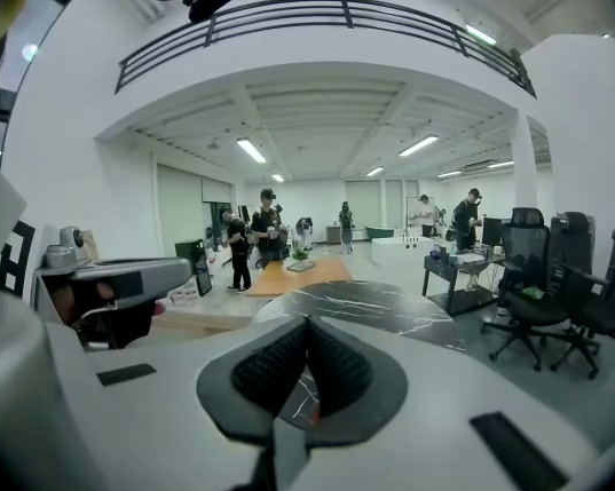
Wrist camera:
<question>What depth does the camera see the marble table at (378, 300) at?</question>
<answer>It's 0.81 metres away.</answer>
